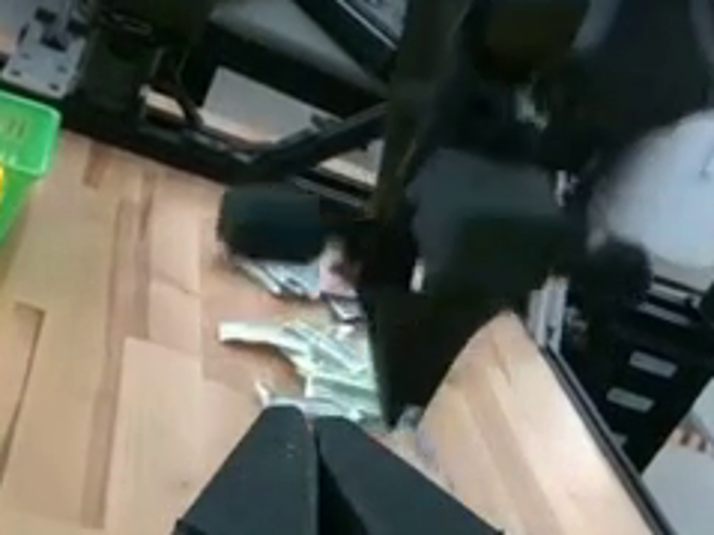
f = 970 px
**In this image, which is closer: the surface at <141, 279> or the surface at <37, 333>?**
In the comparison between the surface at <141, 279> and the surface at <37, 333>, the closer to the camera is the surface at <37, 333>.

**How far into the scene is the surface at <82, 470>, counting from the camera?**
From where the picture was taken, the surface at <82, 470> is about 44.2 cm away.

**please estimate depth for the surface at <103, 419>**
The camera is separated from the surface at <103, 419> by 48.2 cm.

